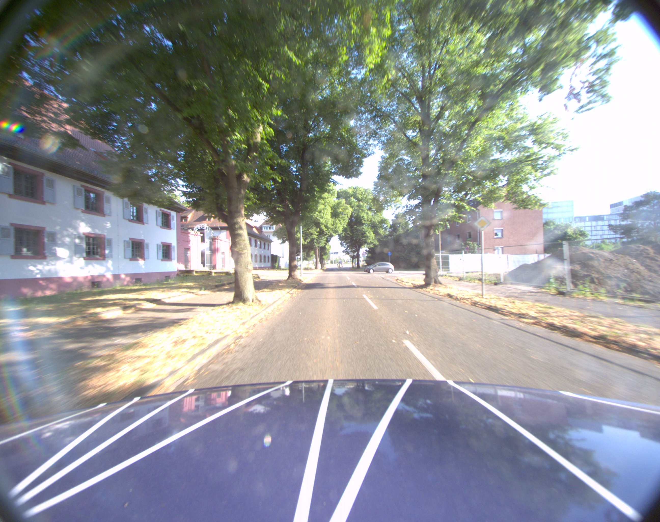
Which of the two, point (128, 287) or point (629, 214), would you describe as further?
point (629, 214)

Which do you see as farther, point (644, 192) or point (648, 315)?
point (644, 192)

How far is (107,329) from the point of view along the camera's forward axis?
5.68m

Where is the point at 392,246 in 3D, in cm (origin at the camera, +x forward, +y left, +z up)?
(4319, -1137, 326)

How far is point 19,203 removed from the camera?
37.3 feet

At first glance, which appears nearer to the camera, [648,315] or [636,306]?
[648,315]

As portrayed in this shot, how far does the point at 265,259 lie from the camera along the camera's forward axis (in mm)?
53117

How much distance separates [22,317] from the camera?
644 cm

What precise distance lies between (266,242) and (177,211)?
30915 millimetres

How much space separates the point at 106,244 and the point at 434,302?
67.4 ft

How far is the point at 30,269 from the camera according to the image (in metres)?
11.7

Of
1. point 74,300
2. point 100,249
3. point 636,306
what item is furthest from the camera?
point 100,249

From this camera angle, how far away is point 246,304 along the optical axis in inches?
292

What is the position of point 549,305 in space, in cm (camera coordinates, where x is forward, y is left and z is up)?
(756, -711, -136)

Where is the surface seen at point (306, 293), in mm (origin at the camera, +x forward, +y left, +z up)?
(11938, 1285, -1555)

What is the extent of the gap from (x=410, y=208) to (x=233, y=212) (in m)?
8.50

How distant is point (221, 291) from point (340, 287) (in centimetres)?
663

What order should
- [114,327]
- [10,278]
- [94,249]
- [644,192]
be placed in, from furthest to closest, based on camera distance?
1. [644,192]
2. [94,249]
3. [10,278]
4. [114,327]

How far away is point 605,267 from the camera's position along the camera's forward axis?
44.6ft

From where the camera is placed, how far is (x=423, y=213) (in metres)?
11.8

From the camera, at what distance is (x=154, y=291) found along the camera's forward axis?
12096mm

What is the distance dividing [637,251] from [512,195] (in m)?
9.83

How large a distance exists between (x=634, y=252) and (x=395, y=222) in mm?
37821
